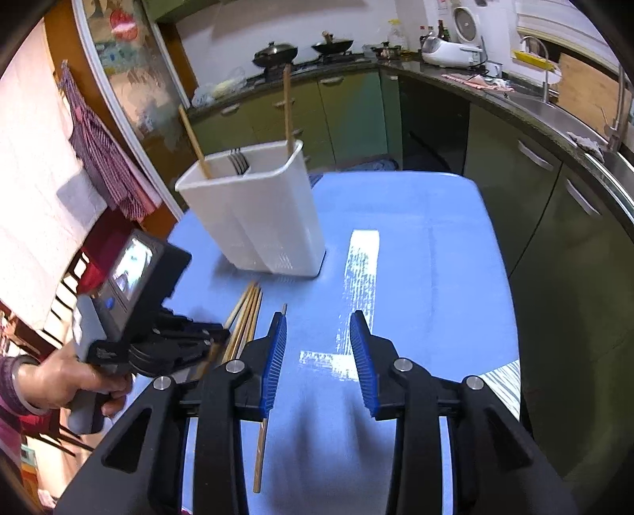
(1) What distance separates the spot at pixel (284,129) from the lone chopstick at (260,448), in cm? Round it. Answer in JSON.
Solution: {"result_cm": 163}
(2) How far is the holder at (262,214) from where the picture was taken, in cm? Round it. Answer in JSON.
Solution: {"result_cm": 23}
(3) What distance is the lone chopstick at (260,448) from the camera at, in cm? Round it. Answer in JSON.
Solution: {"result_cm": 19}
(4) Work out how far the spot at pixel (504,245) is from the camera's viewpoint. Give it in cm. Round it. Answer in JSON.
Solution: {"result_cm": 65}
